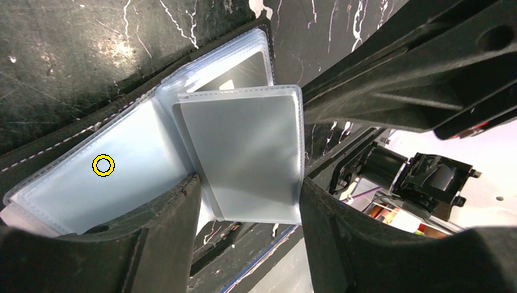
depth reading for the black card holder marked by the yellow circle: 10.7 cm
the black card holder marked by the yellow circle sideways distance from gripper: left 5.9 cm
